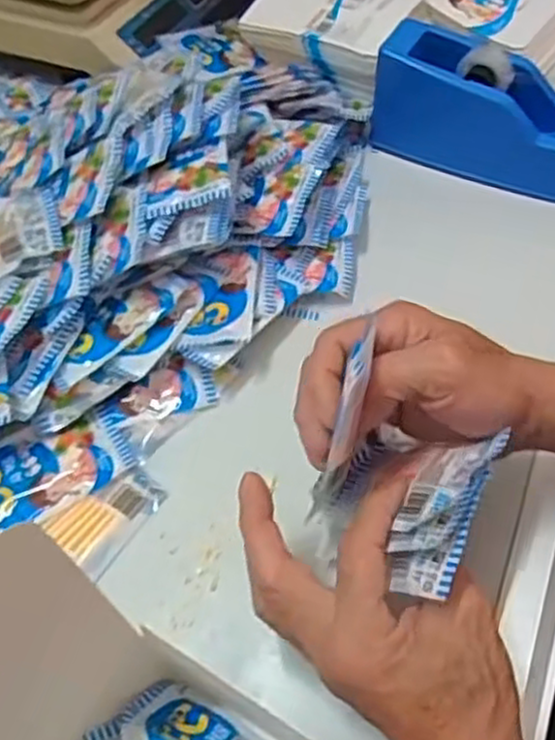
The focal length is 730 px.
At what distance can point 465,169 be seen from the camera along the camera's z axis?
1.952 ft

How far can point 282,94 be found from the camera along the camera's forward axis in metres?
0.60

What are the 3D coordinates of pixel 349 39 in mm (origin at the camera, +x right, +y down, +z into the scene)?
(67, -306, 637)

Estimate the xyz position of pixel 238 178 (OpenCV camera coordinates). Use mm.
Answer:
(-27, -148, 547)

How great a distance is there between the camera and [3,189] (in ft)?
1.79

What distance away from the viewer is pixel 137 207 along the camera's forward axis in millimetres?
490

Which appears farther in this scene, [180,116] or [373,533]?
[180,116]

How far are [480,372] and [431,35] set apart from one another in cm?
36.1

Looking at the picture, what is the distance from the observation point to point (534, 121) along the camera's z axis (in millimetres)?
547

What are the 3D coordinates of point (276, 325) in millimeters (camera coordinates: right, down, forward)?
(2, -35, 516)

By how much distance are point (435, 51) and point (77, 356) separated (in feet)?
1.18

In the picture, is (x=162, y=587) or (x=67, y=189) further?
(x=67, y=189)

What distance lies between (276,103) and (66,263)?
23.0 centimetres

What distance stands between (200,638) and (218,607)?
0.02m

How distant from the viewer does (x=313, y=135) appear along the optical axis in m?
0.56

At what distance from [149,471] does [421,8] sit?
1.633 feet

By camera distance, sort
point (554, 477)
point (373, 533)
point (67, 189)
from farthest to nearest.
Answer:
1. point (67, 189)
2. point (554, 477)
3. point (373, 533)

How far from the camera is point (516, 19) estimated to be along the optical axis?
0.66 meters

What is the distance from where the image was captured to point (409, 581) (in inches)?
12.95

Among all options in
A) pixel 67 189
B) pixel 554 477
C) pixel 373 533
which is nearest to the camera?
pixel 373 533

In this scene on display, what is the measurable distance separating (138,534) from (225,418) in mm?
87

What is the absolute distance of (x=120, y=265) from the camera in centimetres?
47.6
